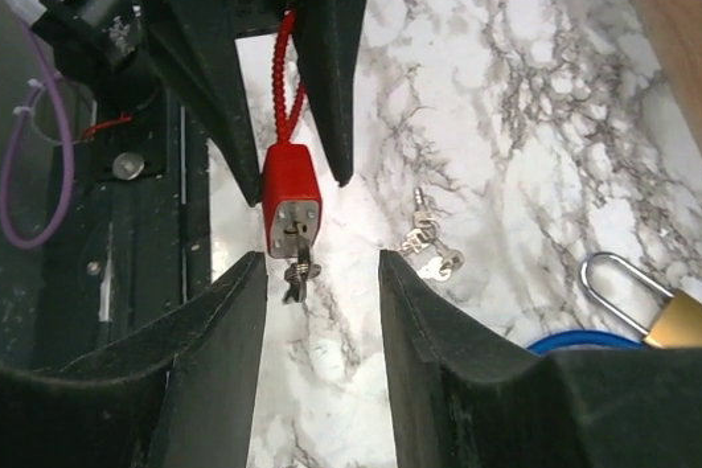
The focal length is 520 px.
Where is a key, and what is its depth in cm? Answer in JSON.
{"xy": [432, 271], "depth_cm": 44.7}
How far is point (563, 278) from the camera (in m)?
0.440
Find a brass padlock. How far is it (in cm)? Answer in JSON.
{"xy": [685, 324], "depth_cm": 40.4}
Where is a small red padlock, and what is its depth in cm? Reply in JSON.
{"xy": [291, 188], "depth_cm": 18.1}
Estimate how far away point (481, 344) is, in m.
0.079
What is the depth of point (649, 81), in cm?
52.3
